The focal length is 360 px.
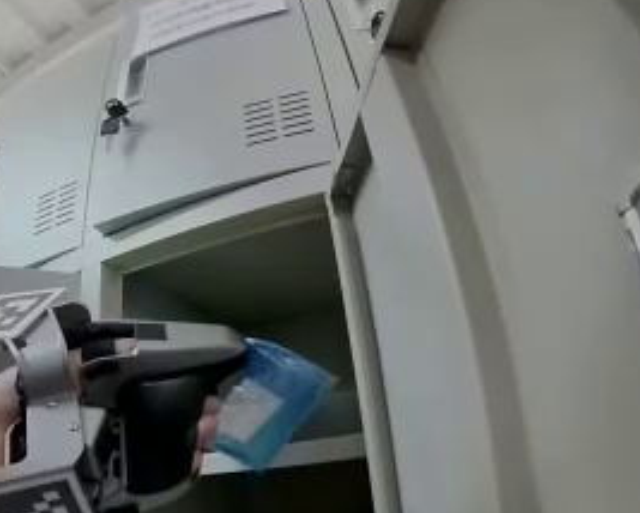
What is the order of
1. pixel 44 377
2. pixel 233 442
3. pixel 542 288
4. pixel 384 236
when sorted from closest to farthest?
pixel 542 288, pixel 44 377, pixel 233 442, pixel 384 236

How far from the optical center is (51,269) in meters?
0.370

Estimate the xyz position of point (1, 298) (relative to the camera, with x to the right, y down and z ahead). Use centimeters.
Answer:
(-22.6, 1.4, 20.9)

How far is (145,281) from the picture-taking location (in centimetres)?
46.0

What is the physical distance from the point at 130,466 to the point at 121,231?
267 mm

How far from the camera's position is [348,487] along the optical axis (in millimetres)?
564

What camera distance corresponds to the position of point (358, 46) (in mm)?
400

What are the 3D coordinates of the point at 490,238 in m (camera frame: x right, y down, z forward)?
(0.068, -0.010, 0.145)

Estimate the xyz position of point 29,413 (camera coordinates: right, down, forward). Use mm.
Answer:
(-147, 69, 138)

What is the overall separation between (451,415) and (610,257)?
88mm

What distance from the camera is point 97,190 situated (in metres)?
0.377

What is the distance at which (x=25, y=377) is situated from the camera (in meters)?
0.145

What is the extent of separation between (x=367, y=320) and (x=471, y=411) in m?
0.152

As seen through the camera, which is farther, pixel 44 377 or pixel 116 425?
pixel 116 425

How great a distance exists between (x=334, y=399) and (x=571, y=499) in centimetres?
58.8

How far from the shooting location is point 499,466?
0.108 m

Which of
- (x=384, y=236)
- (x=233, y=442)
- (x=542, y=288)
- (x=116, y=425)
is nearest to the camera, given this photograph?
(x=542, y=288)

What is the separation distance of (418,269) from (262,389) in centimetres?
13.6

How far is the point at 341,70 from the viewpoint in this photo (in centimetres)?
39.9

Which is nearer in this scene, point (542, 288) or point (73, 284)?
point (542, 288)

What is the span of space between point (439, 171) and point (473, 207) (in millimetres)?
22

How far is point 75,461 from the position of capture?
0.124 m

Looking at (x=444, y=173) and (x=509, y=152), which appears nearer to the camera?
(x=509, y=152)
